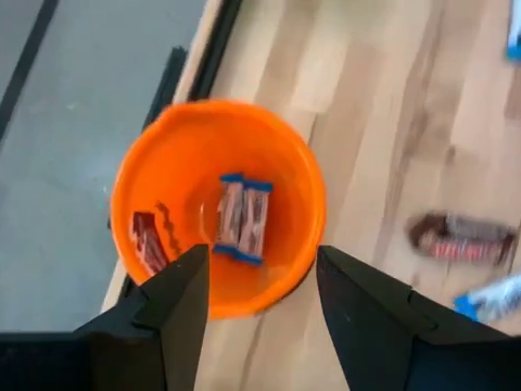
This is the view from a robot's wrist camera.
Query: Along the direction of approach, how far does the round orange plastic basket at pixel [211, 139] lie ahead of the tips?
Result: 22.8 cm
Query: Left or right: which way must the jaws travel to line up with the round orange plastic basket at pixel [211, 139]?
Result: left
